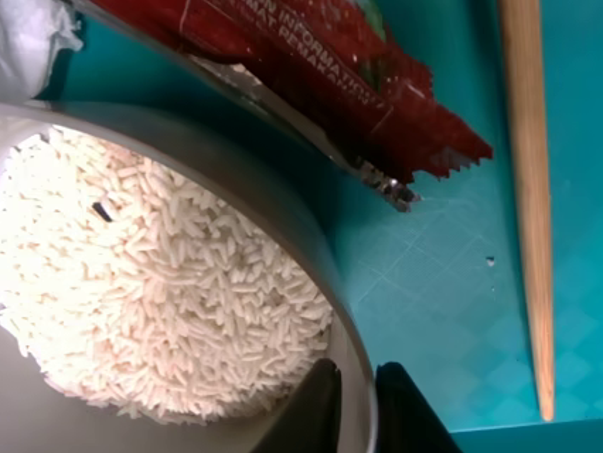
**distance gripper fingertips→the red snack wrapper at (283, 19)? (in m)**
The straight-line distance between the gripper tips and the red snack wrapper at (283, 19) is 0.071m.

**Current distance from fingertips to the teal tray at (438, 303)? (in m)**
From the fingertips, the distance to the teal tray at (438, 303) comes to 0.045m.

